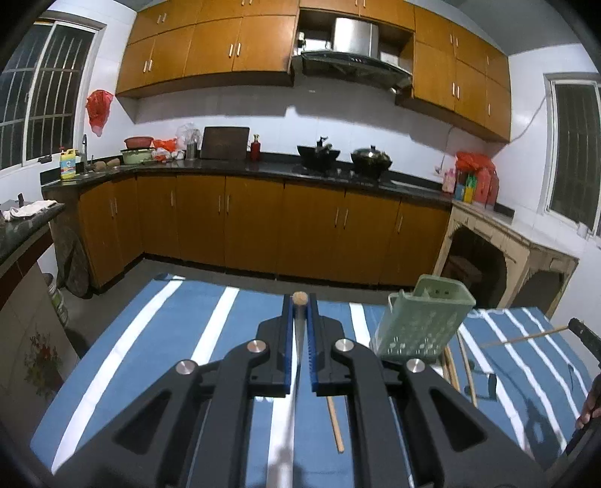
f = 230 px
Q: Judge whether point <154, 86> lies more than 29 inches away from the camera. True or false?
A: True
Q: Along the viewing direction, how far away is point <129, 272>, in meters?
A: 1.435 meters
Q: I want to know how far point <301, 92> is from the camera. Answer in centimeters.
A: 163.0 centimeters
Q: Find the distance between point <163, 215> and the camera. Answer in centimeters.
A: 148.1 centimeters
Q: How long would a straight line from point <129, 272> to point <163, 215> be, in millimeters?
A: 548 millimeters
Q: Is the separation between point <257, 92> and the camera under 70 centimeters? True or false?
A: False
